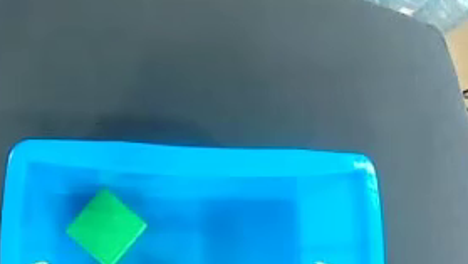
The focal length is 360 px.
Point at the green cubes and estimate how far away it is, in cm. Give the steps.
Position in the image: (108, 229)
Edges: (85, 208), (129, 249)
Apparent span = sqrt((129 - 85)**2 + (249 - 208)**2) = 60 px
Actual span ~ 3.0 cm
Depth = focal length * actual span / apparent span = 360 * 3.0 / 60 = 18.0 cm
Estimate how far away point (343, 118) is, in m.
0.25
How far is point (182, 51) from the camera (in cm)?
23.9
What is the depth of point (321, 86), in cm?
25.3
